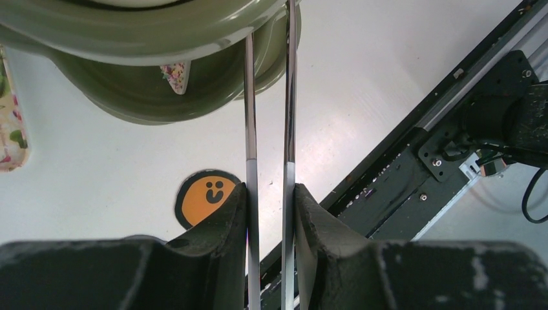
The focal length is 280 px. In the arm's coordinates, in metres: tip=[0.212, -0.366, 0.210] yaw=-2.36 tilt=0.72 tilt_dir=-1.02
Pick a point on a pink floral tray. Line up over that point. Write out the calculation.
Pink floral tray: pixel (14, 146)
Where the gripper would land: (242, 141)
Offset right in the picture ≈ -0.243 m
Offset up in the picture ≈ 0.003 m
Picture right, in the arm's axes = (cos(yaw), sin(yaw)) = (cos(-2.36), sin(-2.36)) = (-0.710, -0.704)
Picture up, in the arm's axes = (-sin(yaw), cos(yaw)) = (0.704, -0.710)
Move = offset right × picture right + offset up × picture up = -0.243 × (-0.710, -0.704) + 0.003 × (0.704, -0.710) = (0.175, 0.169) m
New position = tip + move = (0.212, -0.366) + (0.175, 0.169) = (0.387, -0.197) m
Distance to move = √(0.175² + 0.169²) = 0.243 m
Lined up already (within 0.02 m)? 0.243 ≥ 0.02, so no
